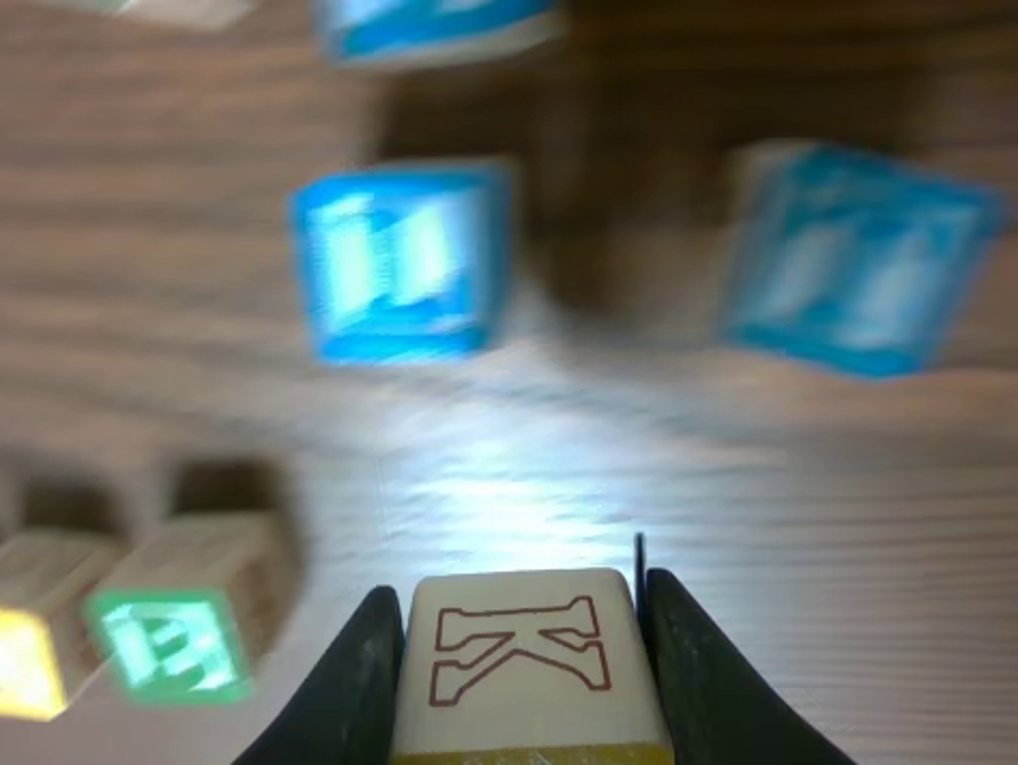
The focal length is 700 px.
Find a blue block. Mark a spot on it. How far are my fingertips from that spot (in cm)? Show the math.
Where the fingertips would meet: pixel (502, 639), depth ≈ 9.5 cm
Blue block: pixel (866, 237), depth ≈ 10.1 cm
Ahead = object depth - fingertip depth = 10.1 - 9.5 = 0.6 cm
Right of the fingertips ≈ 5.3 cm
Down from the fingertips ≈ -5.6 cm
Distance = √(ahead² + right² + down²) = √(0.6² + 5.3² + (-5.6)²) = 7.7 cm
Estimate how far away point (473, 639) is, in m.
0.083
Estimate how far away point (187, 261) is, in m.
0.150
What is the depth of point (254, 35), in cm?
13.2
